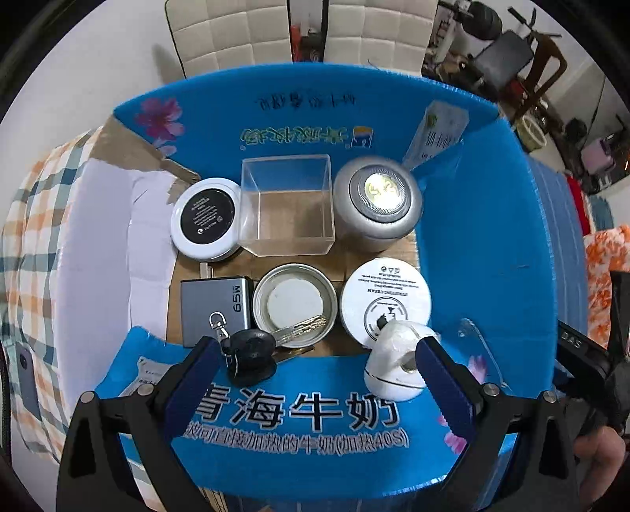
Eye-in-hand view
**Distance of the spot at (252, 454) relative to the spot at (401, 393), in cm? Reply in plain English.**
They're about 10cm apart.

**Find the depth of the spot at (252, 454). (Unit: cm) Reply in plain English.**
It's about 10cm away.

**Which of the two, the spot at (301, 369) or the spot at (351, 448), is further from the camera? Reply in plain English.**
It's the spot at (301, 369).

**What distance is the spot at (328, 282) from the camera at, in cm? Reply in plain English.**
The spot at (328, 282) sits about 18cm away.

**Is the camera more than 6cm away from the spot at (480, 335)? (yes/no)**
yes

**Where along the depth axis is the spot at (484, 328), counting from the camera, in cm? Reply in plain English.**
Estimated at 15cm.

